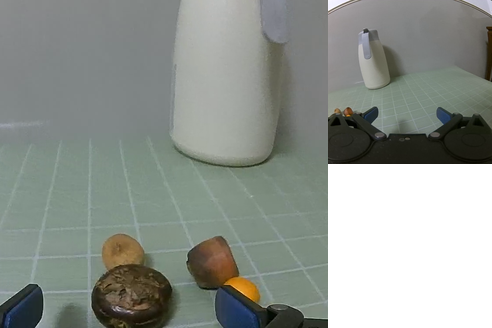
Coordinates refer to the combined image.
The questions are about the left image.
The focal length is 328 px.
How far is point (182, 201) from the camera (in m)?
0.286
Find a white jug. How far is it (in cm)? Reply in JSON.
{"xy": [226, 54], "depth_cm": 28.3}
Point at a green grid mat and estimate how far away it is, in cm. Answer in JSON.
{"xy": [305, 224], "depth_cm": 25.2}
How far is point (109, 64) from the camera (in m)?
0.407
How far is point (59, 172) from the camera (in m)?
0.336
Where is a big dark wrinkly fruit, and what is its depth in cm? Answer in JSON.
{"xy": [131, 299], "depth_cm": 15.7}
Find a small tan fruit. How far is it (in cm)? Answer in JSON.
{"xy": [122, 251], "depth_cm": 19.2}
